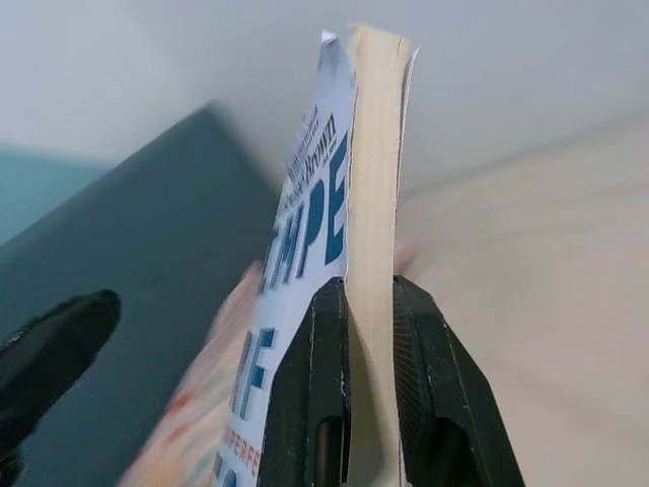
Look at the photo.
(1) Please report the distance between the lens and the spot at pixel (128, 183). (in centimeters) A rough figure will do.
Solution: Approx. 80 centimeters
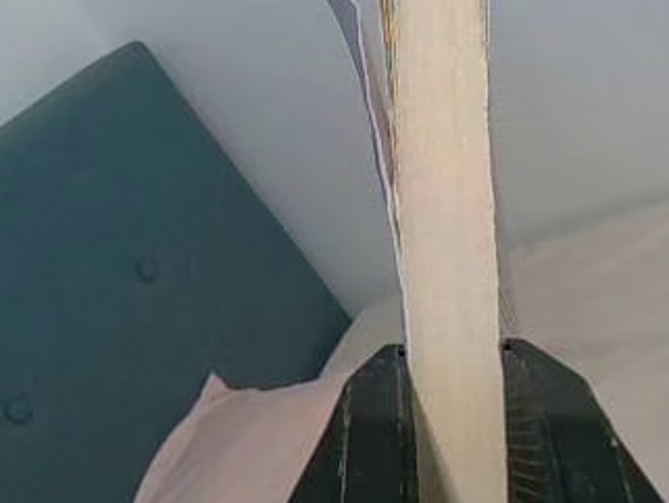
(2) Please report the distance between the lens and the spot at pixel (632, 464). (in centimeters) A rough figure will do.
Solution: Approx. 8 centimeters
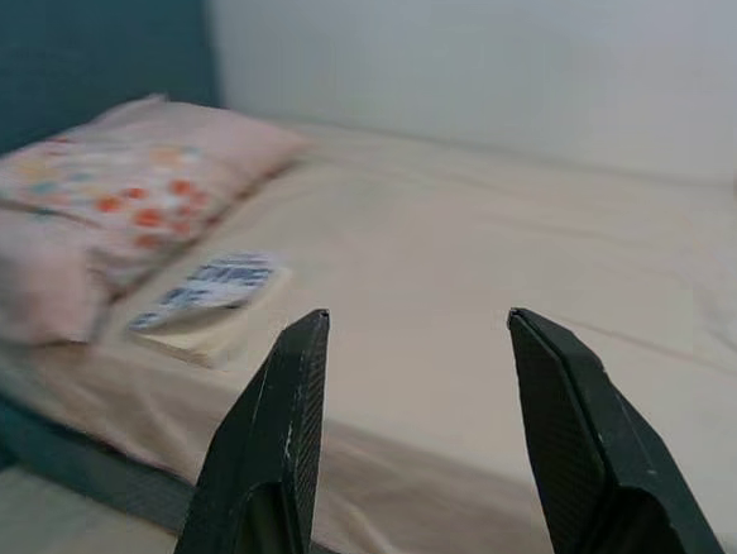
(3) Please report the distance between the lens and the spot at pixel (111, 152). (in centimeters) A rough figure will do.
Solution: Approx. 79 centimeters
